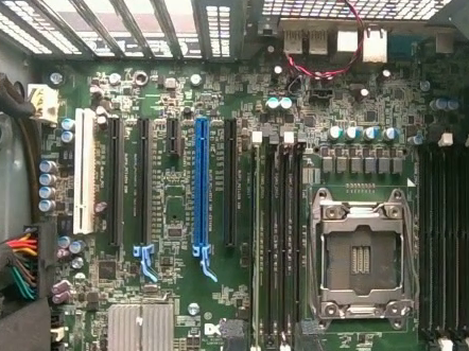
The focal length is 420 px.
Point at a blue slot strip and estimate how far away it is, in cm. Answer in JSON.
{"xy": [201, 237], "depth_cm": 29.5}
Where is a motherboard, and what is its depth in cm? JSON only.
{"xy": [249, 192], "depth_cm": 30.6}
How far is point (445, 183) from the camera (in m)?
0.31
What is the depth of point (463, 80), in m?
0.32
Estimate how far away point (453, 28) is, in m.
0.29
